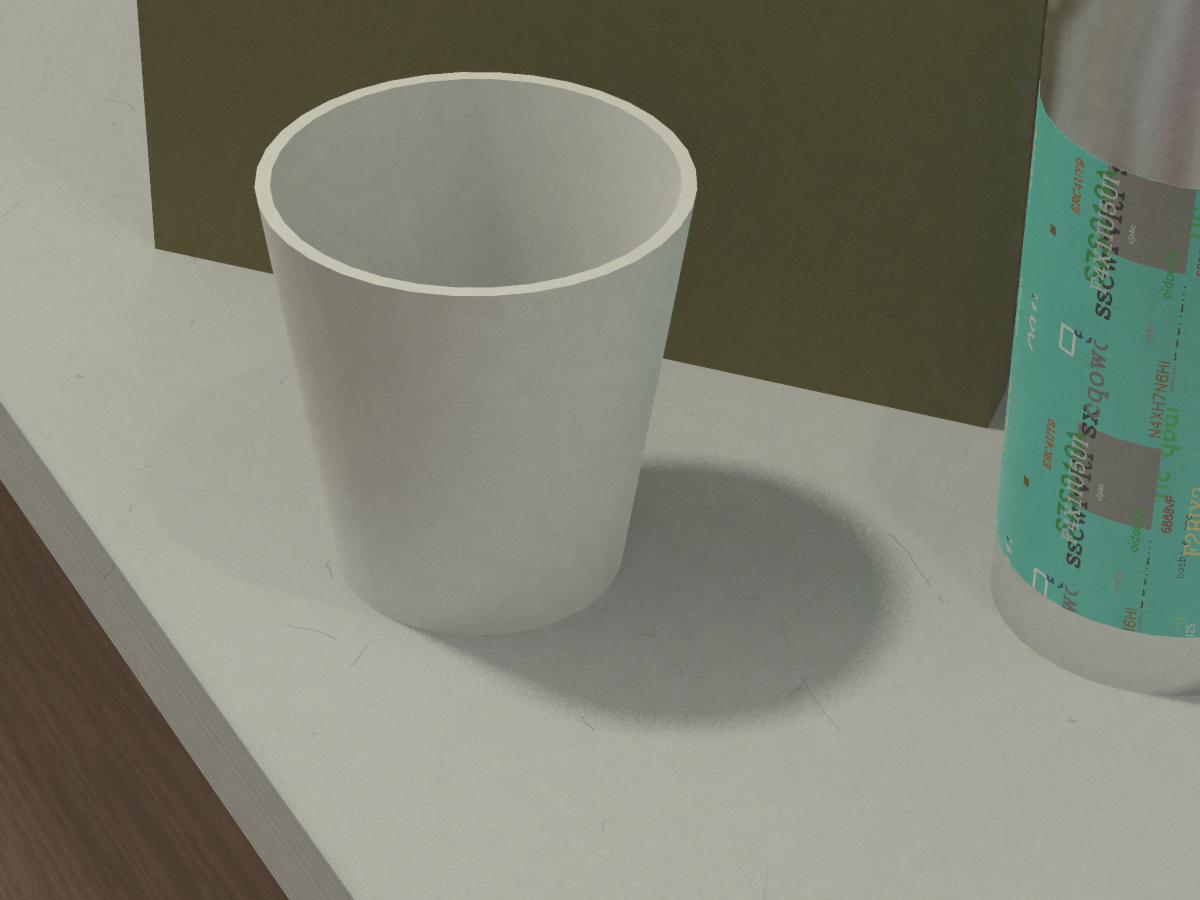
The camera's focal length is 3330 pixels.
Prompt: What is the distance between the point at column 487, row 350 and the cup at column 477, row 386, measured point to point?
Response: 0.9cm.

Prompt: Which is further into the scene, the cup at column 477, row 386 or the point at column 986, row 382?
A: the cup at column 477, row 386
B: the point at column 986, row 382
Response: B

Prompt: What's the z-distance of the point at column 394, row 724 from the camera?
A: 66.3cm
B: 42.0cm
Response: A

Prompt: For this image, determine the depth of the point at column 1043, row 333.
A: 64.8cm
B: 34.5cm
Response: A

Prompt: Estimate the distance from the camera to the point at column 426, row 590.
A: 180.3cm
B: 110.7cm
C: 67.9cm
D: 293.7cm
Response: C

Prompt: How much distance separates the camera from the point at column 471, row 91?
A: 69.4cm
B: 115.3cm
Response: A

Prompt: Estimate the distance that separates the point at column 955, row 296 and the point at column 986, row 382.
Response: 2.2cm.

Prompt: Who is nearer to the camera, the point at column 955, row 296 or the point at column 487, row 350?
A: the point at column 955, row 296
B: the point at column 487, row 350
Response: B

